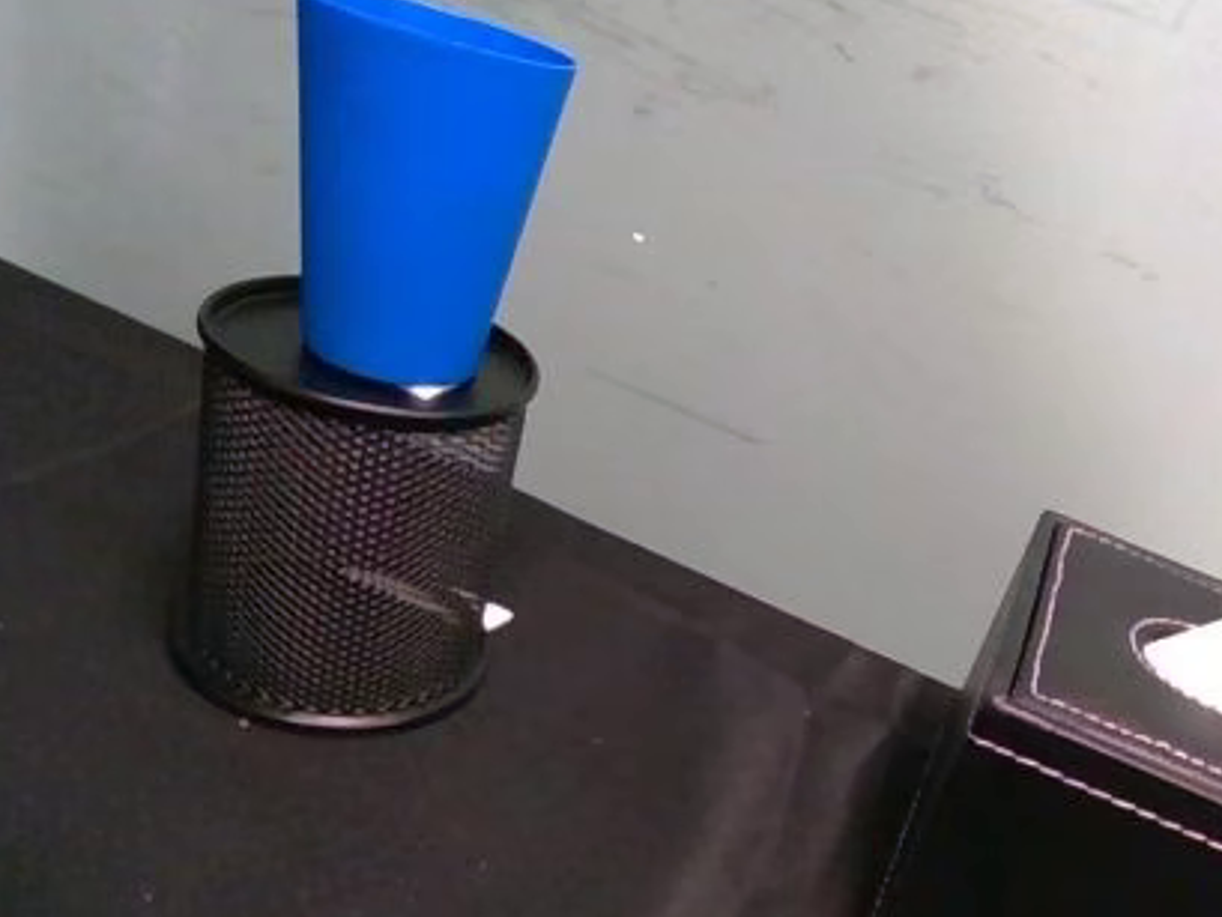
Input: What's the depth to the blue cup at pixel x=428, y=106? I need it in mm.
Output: Close to 251 millimetres.
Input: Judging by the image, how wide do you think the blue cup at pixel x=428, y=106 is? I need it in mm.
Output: 51 millimetres or so.
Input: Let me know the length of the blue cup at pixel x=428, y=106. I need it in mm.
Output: Probably 94 millimetres.
